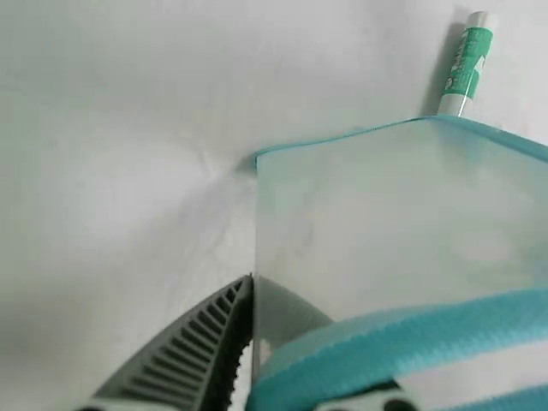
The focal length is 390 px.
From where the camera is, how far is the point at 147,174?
0.268m

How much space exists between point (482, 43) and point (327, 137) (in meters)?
0.126

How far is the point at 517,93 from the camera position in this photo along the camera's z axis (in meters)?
0.280

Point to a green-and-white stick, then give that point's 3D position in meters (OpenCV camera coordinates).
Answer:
(462, 64), at (0.131, -0.099, 0.271)

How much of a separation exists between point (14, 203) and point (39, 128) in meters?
0.054

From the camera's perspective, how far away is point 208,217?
0.887ft

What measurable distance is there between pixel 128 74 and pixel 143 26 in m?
0.035

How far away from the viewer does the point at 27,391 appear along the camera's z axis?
0.872ft

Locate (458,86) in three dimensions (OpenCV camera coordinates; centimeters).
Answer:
(12.8, -8.4, 27.1)

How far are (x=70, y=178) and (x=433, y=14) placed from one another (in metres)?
0.280

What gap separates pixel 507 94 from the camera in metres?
0.280

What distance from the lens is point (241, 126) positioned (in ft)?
0.890

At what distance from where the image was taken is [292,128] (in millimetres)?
273

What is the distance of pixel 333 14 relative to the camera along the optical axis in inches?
10.80

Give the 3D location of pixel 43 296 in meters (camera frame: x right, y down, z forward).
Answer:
(-0.158, 0.062, 0.266)
